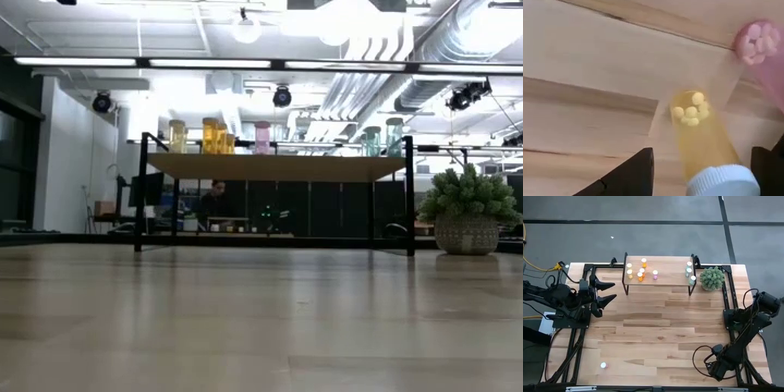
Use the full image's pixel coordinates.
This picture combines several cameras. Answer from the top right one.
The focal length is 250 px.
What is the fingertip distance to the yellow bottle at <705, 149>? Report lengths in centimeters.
1.7 centimeters
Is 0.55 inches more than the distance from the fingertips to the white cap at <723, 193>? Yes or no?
no
